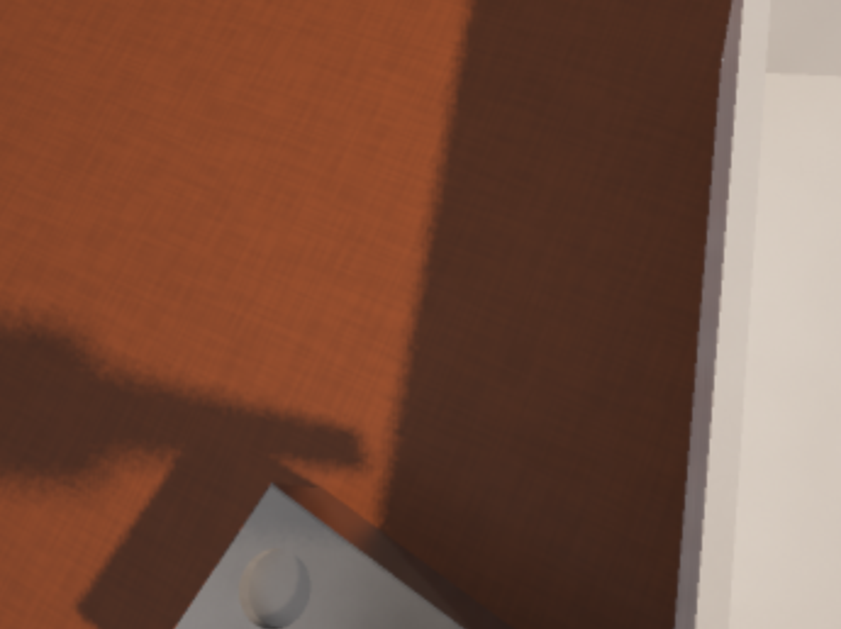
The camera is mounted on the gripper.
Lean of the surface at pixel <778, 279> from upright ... 90°
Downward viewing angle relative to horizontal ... 70°
